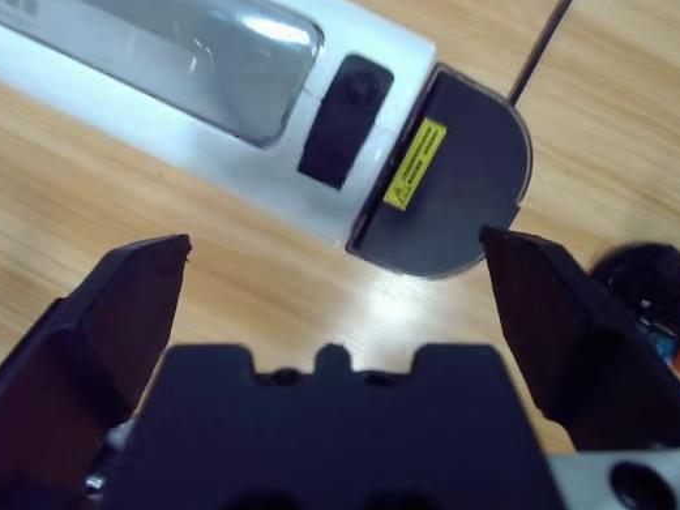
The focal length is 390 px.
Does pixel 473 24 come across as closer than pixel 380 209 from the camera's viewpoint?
No

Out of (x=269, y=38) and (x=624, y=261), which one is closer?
(x=269, y=38)

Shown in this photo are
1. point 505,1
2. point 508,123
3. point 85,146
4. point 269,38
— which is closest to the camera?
point 269,38

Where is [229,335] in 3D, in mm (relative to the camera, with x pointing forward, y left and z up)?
(387, 112, -81)

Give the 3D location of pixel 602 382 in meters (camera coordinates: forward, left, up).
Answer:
(0.075, -0.051, -0.025)

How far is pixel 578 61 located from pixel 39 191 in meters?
0.518

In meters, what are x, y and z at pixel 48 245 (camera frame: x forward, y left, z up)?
(0.380, 0.290, 0.009)

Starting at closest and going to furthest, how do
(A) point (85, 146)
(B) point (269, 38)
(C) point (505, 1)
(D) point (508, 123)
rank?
1. (B) point (269, 38)
2. (D) point (508, 123)
3. (C) point (505, 1)
4. (A) point (85, 146)

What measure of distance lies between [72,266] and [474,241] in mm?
383

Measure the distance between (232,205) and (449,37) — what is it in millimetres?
248

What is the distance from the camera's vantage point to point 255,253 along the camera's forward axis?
0.376m

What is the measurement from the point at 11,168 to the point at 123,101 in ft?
1.050

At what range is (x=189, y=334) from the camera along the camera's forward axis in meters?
0.388

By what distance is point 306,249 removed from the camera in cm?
37.4

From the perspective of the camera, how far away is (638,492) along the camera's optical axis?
0.154ft

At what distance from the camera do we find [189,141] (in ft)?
0.521

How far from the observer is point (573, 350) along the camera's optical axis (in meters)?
0.077

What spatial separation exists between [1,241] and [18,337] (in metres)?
0.100

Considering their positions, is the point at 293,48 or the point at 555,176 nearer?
the point at 293,48

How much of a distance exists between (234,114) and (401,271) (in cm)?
11.2

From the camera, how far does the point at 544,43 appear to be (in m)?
0.341

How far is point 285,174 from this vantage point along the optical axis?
6.09 inches

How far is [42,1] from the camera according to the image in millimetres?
142
